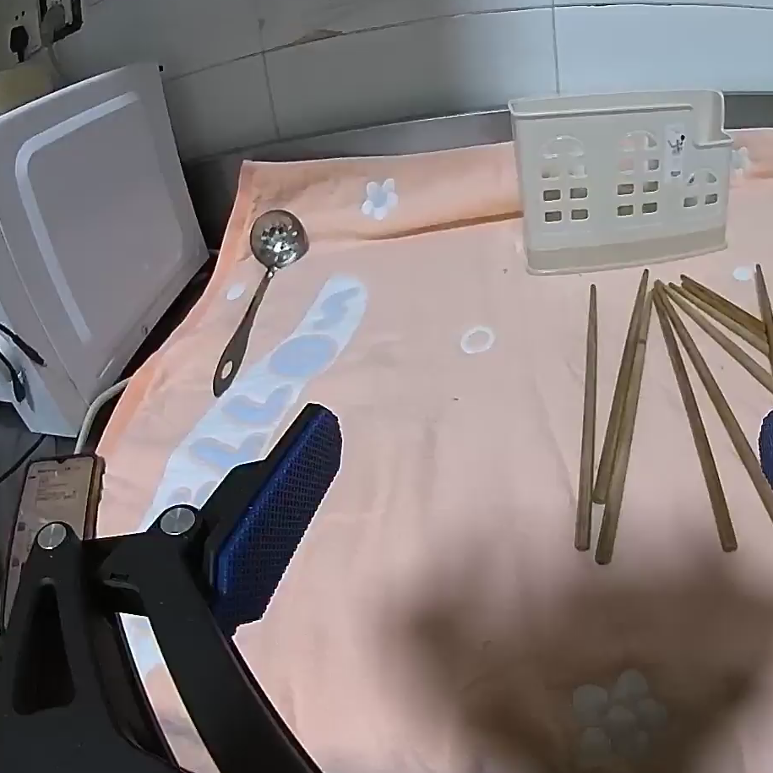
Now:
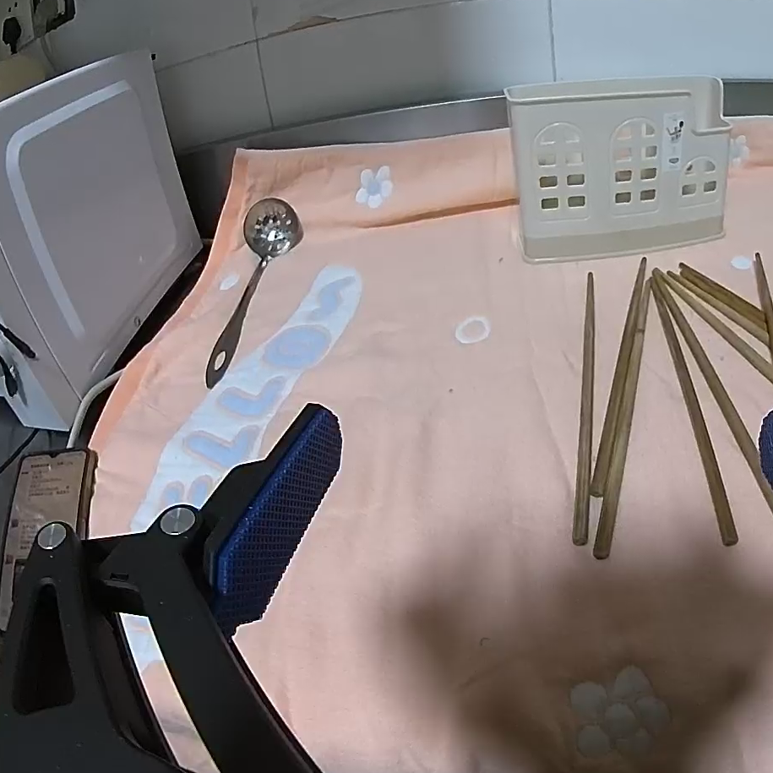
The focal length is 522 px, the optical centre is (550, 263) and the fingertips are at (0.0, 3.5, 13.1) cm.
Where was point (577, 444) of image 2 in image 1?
[579, 452]
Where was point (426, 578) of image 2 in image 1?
[429, 582]
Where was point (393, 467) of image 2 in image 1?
[396, 473]
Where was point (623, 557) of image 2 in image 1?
[625, 562]
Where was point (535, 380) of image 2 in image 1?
[538, 389]
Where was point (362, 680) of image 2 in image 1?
[365, 683]
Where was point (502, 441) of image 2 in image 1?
[506, 449]
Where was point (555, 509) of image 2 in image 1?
[558, 516]
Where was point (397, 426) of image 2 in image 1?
[401, 433]
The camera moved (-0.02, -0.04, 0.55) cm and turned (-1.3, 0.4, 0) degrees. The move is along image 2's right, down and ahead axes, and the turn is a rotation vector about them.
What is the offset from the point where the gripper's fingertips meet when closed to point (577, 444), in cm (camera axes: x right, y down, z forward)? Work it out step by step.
Match in image 1: (579, 452)
Lens distortion: small
Corrected for the turn = (579, 452) rotated by (1.3, -0.4, 0) degrees = (575, 439)
Parallax in y = 439 - 444 = -5 px, too small to triangulate
Estimated depth ≈ 27.5 cm
Right of the camera ≈ 1.5 cm
Down from the camera ≈ 9.9 cm
Offset = (right, down, depth) - fingertips = (1.5, 9.9, 27.5) - (0.0, 3.5, 13.1) = (1.5, 6.4, 14.4) cm
Between the fingers? no
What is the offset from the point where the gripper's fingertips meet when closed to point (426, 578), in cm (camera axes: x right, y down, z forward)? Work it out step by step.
Match in image 1: (429, 582)
Lens distortion: too large to triangulate
Estimated depth ≈ 20.3 cm
Right of the camera ≈ -5.7 cm
Down from the camera ≈ 14.4 cm
Offset = (right, down, depth) - fingertips = (-5.7, 14.4, 20.3) - (0.0, 3.5, 13.1) = (-5.7, 10.9, 7.2) cm
Between the fingers? no
